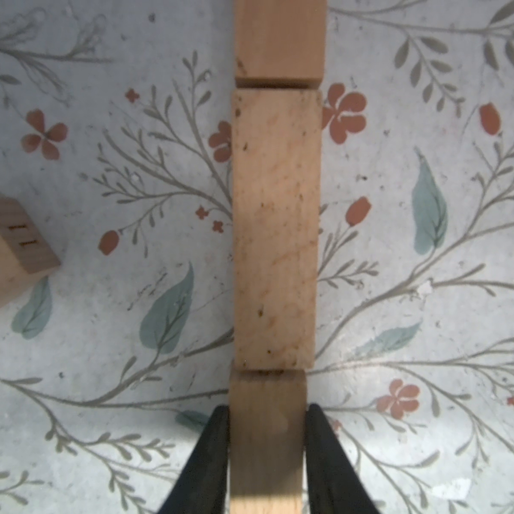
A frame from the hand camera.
To reach the plain tan wooden bar located at x=267, y=395, how far do I go left or right, up or down, forward or back? Tell me briefly.
0.0 inches right, 0.5 inches up and 0.1 inches back from the fingertips.
